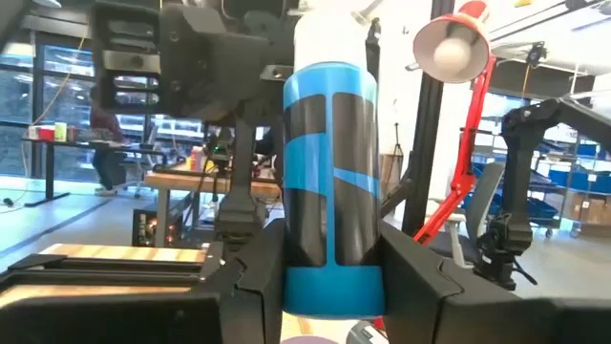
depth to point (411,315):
7.5 centimeters.
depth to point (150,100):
17.0 centimeters.
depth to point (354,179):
8.7 centimeters.
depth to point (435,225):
58.5 centimeters.
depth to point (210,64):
15.8 centimeters.
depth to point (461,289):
6.1 centimeters.
